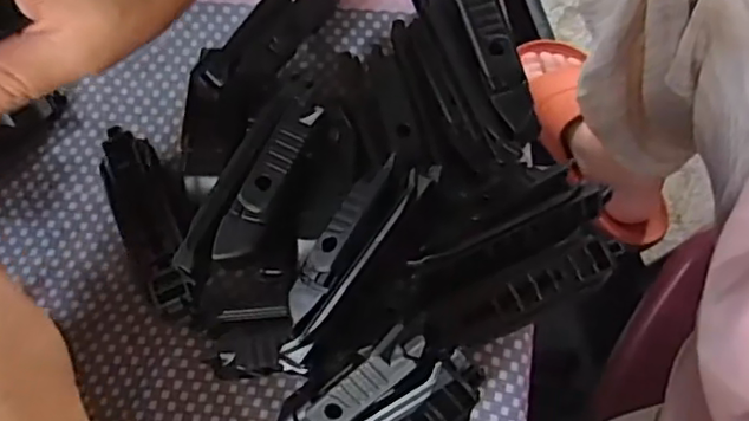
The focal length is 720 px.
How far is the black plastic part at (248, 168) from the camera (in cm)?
24.8
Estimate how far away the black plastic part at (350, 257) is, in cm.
23.7
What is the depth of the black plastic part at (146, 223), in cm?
26.1
